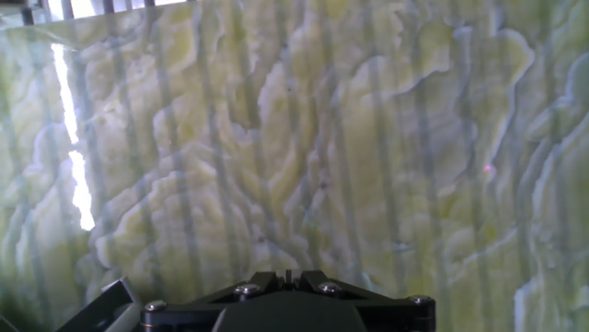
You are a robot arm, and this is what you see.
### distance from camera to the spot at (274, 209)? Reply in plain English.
The camera is separated from the spot at (274, 209) by 40.7 cm.

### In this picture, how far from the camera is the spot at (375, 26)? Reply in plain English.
From where the picture was taken, the spot at (375, 26) is about 38.7 cm away.

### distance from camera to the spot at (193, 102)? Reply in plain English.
The distance between the camera and the spot at (193, 102) comes out to 39.9 cm.

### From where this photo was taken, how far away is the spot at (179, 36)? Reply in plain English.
The spot at (179, 36) lies at roughly 39.4 cm from the camera.

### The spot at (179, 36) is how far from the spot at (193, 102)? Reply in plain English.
The spot at (193, 102) and the spot at (179, 36) are 6.3 cm apart.

